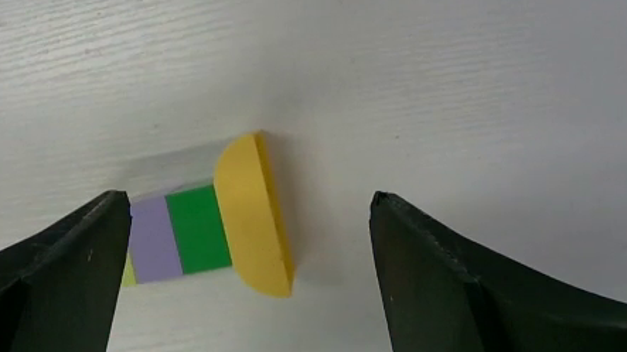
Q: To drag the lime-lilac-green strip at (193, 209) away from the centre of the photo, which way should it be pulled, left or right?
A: left
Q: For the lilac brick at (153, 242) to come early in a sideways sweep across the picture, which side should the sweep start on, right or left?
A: left
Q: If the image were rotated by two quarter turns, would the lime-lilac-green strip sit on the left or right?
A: right
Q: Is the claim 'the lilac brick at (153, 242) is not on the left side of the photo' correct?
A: no
